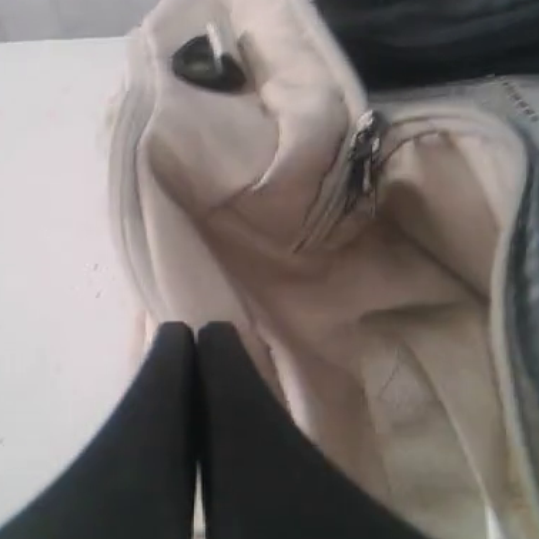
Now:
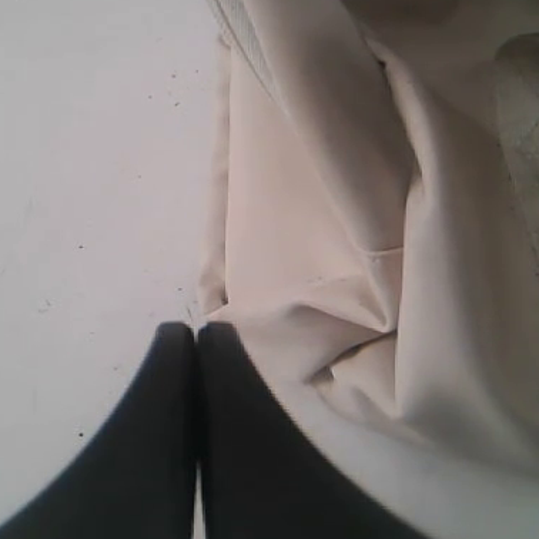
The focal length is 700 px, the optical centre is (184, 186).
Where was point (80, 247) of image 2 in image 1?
[0, 447]
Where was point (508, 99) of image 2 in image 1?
[369, 354]
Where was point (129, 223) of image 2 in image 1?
[48, 422]
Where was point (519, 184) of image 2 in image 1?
[378, 429]
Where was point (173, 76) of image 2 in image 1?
[95, 268]
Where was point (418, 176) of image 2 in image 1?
hidden
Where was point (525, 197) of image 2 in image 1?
[383, 441]
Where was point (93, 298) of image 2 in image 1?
[11, 504]
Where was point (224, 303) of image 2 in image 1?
hidden
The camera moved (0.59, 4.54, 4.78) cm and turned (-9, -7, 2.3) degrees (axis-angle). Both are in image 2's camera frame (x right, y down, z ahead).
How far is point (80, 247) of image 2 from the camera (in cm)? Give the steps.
Same point in image 1: (0, 447)
Lens distortion: small
Without the rotation = (0, 447) rotated by (9, 7, -2.3) degrees = (103, 328)
Shift in y = 328 - 247 = 81 px
Pixels from centre = 328 - 186 = 142 px
Depth = (focal length · move down - pixels from centre · move ahead) / shift = (700 · 4.54 - 142 · 4.78) / 81 = (3178 - 678.76) / 81 = 2499.24 / 81 = 30.9 cm
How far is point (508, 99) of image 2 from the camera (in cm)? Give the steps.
Same point in image 1: (369, 354)
Lens distortion: small
Without the rotation = (369, 354) rotated by (9, 7, -2.3) degrees = (463, 236)
Shift in y = 236 - 99 = 137 px
Pixels from centre = 236 - 186 = 50 px
Depth = (focal length · move down - pixels from centre · move ahead) / shift = (700 · 4.54 - 50 · 4.78) / 137 = (3178 - 239) / 137 = 2939 / 137 = 21.5 cm
